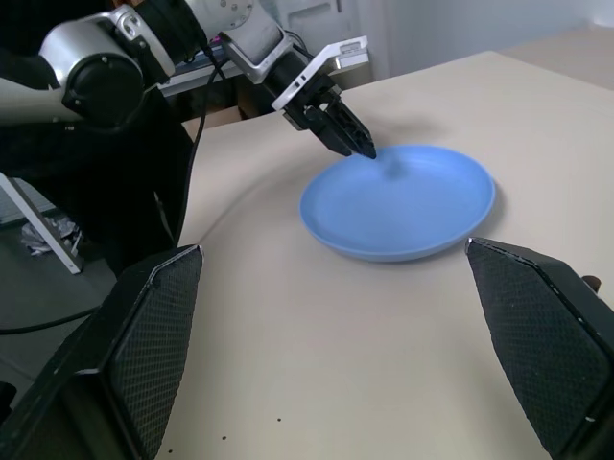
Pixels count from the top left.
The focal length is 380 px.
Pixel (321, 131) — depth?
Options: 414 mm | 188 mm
414 mm
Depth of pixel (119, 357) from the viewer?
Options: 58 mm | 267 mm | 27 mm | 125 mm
58 mm
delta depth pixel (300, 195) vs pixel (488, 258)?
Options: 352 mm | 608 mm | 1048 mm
352 mm
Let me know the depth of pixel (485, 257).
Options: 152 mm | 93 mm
93 mm
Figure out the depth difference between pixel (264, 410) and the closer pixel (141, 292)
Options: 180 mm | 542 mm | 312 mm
180 mm
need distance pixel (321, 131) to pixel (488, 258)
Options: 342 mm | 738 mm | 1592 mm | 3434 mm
342 mm
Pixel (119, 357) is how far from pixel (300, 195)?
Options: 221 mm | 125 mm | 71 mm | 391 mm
391 mm
